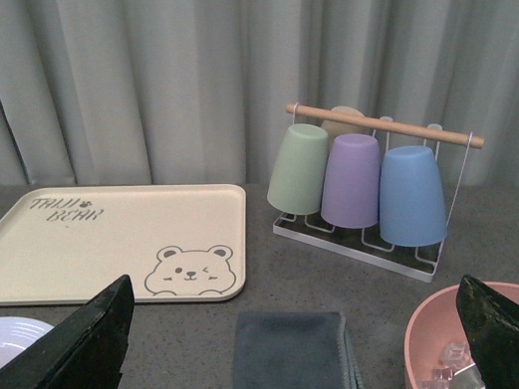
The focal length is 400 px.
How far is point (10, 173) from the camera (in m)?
0.72
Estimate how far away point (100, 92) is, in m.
0.63
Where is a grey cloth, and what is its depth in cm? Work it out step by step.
Pixel: (297, 381)
Opposite edges: (233, 370), (358, 372)
Size in the image = sqrt((358 - 233)^2 + (372 - 370)^2) = 125 px
Real size ≈ 12.2 cm
Depth = focal length * real size / size in the image = 400 * 12.2 / 125 = 39.0 cm
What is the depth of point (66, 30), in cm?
57.5
